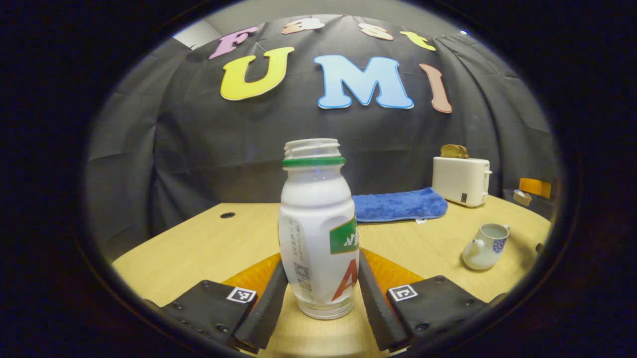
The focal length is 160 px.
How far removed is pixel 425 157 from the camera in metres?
0.526

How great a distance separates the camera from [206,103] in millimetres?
529

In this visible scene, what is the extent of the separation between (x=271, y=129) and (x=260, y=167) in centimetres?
17.0

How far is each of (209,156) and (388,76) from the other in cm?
84.4

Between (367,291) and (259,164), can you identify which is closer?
(367,291)

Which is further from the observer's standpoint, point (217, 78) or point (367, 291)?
point (217, 78)

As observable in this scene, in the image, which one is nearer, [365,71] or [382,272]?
[382,272]

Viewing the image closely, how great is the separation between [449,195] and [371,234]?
373 mm

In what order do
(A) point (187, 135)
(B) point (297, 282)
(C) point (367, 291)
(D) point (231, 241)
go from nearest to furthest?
(C) point (367, 291) < (B) point (297, 282) < (D) point (231, 241) < (A) point (187, 135)

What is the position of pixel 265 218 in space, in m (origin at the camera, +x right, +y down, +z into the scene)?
(-0.170, 0.130, 0.476)

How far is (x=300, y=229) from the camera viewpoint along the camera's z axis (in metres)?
0.086

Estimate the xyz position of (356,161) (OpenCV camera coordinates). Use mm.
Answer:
(128, -83, 542)

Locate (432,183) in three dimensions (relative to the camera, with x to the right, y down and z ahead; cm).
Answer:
(45.9, 0.7, 53.2)

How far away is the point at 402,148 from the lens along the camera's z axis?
1.716ft

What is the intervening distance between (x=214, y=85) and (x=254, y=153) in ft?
1.623

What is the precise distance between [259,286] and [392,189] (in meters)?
0.584

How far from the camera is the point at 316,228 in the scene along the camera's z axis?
0.275 feet

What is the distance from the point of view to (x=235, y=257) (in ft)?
0.844

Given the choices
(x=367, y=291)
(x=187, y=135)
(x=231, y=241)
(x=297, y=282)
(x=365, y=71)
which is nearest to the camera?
(x=367, y=291)

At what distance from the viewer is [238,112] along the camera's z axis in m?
0.528

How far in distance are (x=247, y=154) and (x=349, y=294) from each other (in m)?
0.595

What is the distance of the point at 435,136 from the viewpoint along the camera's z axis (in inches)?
20.01

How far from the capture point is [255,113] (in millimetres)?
525
